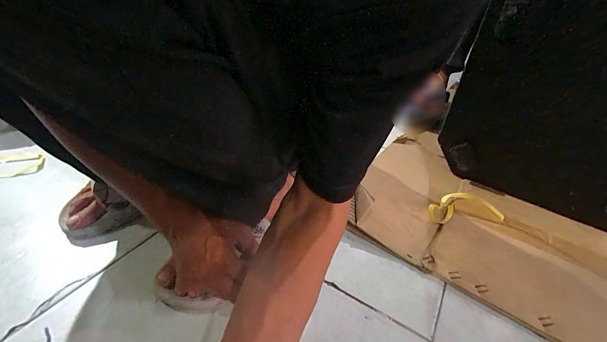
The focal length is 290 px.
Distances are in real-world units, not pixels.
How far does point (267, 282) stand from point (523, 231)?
0.455m

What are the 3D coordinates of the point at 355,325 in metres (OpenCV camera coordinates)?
(0.064, 0.188, 0.350)

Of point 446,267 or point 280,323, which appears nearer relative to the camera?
point 280,323

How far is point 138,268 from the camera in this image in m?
0.392

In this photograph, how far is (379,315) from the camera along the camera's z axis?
0.361 m

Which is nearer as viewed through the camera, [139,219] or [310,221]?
[310,221]

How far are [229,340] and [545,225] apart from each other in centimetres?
53.4

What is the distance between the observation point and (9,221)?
1.483 ft

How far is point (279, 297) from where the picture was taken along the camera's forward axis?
0.790 feet

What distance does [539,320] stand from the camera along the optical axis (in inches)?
14.07

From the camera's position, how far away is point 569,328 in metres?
0.352

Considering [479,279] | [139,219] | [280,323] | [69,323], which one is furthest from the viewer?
[139,219]

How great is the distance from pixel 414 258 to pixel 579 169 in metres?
0.329

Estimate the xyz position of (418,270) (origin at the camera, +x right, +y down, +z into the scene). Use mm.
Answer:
(166, 143, 414)

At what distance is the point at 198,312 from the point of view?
34.0 centimetres

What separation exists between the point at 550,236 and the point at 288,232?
18.09 inches

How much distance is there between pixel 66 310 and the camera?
0.341m

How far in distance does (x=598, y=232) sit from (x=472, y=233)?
21.9 centimetres

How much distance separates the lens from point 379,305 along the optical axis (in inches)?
14.72

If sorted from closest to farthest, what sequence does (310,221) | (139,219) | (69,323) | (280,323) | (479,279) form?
(280,323), (310,221), (69,323), (479,279), (139,219)

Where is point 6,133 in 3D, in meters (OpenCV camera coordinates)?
(-0.677, -0.085, 0.653)

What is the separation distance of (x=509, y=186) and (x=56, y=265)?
75.3 cm

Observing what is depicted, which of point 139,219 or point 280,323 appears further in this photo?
point 139,219
